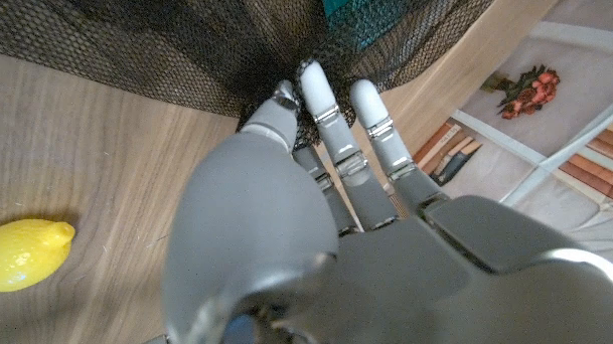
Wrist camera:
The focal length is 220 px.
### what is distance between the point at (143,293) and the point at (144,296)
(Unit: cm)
1.0

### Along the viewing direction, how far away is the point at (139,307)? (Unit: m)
0.418

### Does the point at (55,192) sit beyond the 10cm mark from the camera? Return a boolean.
True

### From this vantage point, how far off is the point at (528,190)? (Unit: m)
0.403

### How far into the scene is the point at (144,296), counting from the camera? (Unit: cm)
40.3

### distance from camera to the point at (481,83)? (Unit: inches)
19.3

